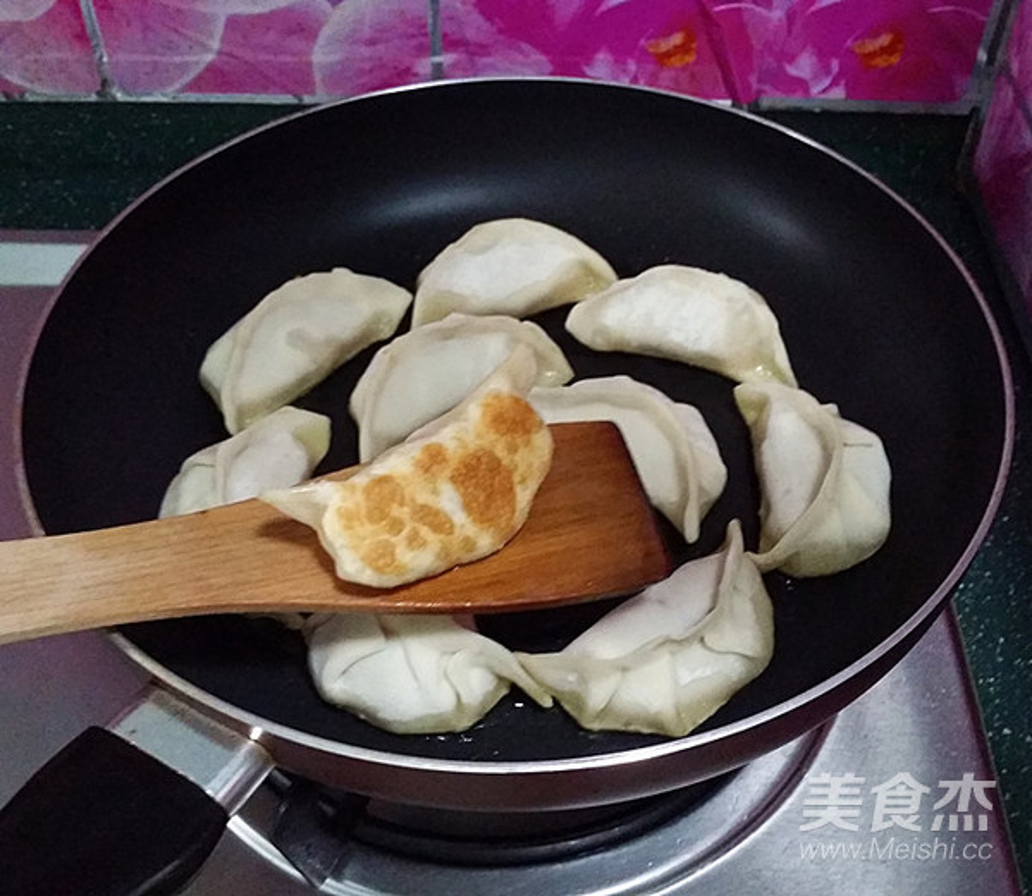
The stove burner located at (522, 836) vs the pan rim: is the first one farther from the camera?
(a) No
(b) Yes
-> (b)
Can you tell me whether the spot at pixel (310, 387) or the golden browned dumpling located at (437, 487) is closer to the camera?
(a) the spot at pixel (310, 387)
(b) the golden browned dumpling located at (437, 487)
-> (b)
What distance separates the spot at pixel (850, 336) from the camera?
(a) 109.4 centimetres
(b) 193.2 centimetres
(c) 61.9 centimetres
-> (c)
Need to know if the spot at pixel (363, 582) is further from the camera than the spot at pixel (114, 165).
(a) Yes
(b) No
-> (b)
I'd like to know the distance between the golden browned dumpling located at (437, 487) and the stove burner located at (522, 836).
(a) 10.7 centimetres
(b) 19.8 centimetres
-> (a)
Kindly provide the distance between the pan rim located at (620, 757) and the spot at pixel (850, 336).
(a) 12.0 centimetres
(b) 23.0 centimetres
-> (b)
